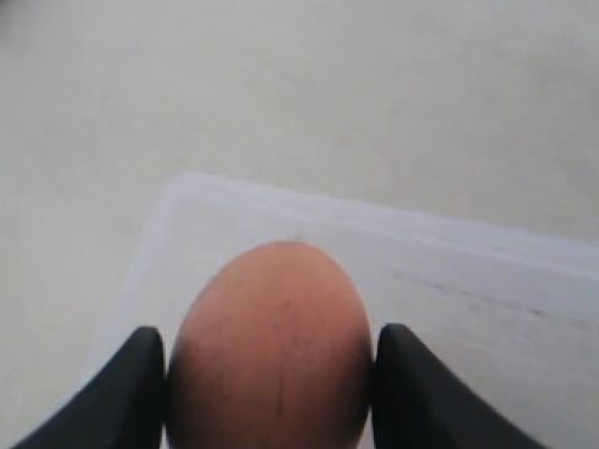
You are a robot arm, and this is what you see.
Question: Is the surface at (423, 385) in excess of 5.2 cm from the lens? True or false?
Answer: true

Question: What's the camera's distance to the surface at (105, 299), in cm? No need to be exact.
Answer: 26 cm

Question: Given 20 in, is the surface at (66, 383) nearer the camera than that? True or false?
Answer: true

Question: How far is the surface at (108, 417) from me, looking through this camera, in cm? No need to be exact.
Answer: 8 cm

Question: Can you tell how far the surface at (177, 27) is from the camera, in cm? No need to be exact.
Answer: 29 cm

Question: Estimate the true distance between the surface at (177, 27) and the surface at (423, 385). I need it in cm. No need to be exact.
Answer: 25 cm

